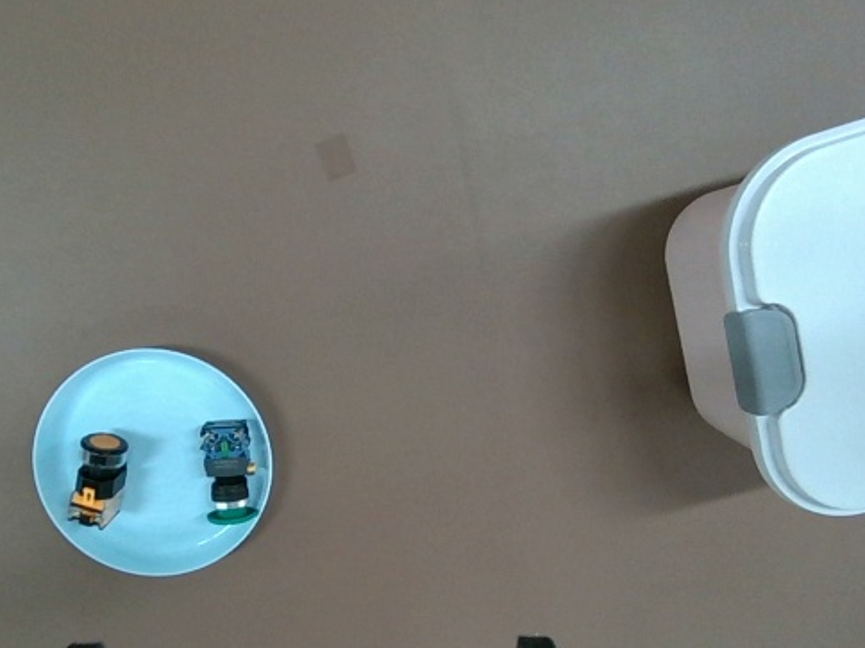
How wide does the blue plate seen at (152,397) measure? A rough figure will do.
It's about 18 centimeters across.
So how far away from us is the blue plate seen at (152,397) in this picture? A rough figure will do.
Approximately 54 centimeters.
